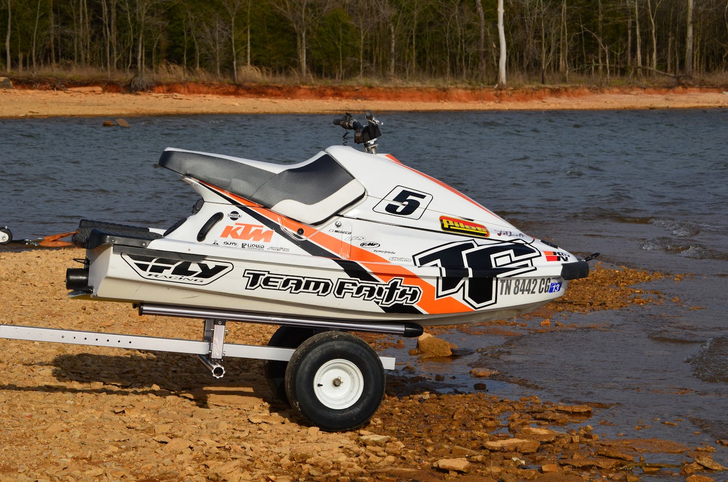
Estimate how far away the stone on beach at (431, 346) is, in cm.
1342.2
